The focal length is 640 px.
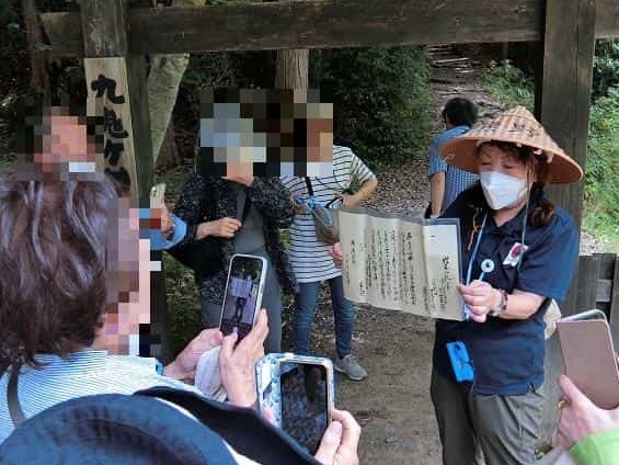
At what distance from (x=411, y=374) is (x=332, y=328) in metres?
1.18

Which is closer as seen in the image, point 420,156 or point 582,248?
point 582,248

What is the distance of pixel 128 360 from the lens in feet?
3.99

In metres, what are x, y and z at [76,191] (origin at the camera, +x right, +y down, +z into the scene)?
(-0.42, -0.07, 1.17)

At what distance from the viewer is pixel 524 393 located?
2320mm

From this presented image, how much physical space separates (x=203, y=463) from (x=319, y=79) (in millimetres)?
13668

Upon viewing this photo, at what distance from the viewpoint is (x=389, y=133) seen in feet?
44.9

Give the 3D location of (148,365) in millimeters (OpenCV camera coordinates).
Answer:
(-311, 258, 1239)

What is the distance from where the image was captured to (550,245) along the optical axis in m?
2.23

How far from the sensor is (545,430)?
343 cm

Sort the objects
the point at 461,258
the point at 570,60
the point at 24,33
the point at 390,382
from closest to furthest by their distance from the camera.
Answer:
the point at 461,258
the point at 570,60
the point at 390,382
the point at 24,33

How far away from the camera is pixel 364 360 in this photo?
4923 millimetres

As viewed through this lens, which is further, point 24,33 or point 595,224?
point 24,33

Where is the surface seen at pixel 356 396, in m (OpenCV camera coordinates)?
(0.32, 1.12, 4.32)

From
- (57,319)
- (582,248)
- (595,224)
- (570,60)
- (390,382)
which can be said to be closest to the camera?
(57,319)

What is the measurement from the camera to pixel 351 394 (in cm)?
434

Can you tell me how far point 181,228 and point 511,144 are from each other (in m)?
1.53

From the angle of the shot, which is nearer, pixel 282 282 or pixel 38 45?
pixel 282 282

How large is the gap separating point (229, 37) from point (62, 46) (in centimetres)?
84

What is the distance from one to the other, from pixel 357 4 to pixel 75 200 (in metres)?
2.21

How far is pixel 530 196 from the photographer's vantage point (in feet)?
7.57

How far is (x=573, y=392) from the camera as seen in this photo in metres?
1.43

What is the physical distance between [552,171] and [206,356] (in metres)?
1.61
